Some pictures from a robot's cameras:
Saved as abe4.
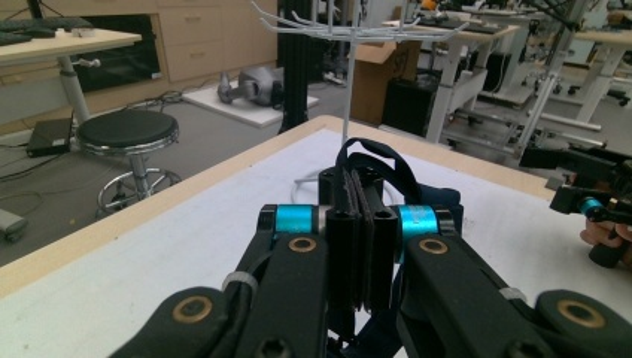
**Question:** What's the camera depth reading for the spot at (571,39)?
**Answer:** 1.72 meters

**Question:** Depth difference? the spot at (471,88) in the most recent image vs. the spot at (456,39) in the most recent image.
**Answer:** 0.48 meters

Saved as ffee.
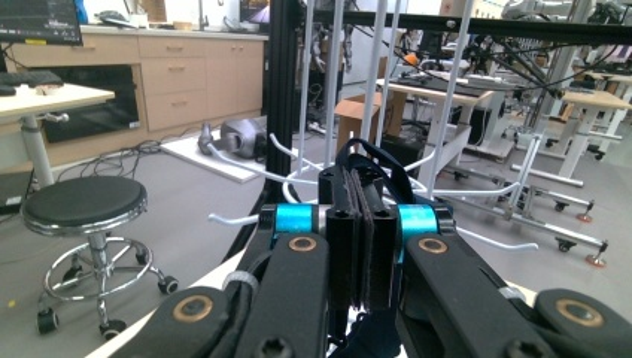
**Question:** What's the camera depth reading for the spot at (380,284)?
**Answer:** 0.08 meters

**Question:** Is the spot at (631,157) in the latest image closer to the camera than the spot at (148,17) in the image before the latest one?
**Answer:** no

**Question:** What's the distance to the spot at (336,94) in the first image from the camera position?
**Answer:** 3.08 meters

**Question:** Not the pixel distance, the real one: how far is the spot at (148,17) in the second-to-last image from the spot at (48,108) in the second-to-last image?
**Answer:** 1.18 meters

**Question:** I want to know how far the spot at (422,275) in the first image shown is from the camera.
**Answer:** 0.06 meters

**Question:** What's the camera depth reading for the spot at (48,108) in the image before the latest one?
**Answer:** 1.56 meters

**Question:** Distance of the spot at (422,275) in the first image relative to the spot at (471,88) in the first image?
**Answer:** 2.49 meters

